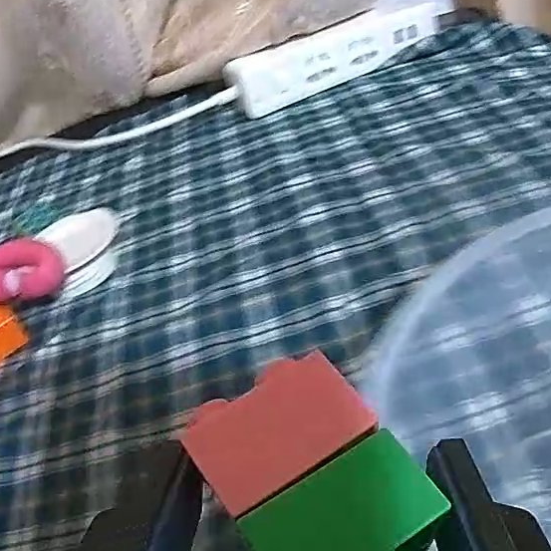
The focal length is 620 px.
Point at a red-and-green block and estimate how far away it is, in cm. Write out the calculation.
Pixel: (328, 500)
Edge pixels: (239, 529), (385, 431)
Size in the image = √((385 - 239)² + (529 - 431)²) = 176 px
Physical size ≈ 3.0 cm
Distance = focal length × physical size / size in the image = 620 × 3.0 / 176 = 10.6 cm
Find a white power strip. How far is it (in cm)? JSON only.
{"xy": [273, 78], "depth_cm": 45.2}
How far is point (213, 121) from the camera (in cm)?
47.9
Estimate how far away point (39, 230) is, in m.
0.381
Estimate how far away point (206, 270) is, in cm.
32.2
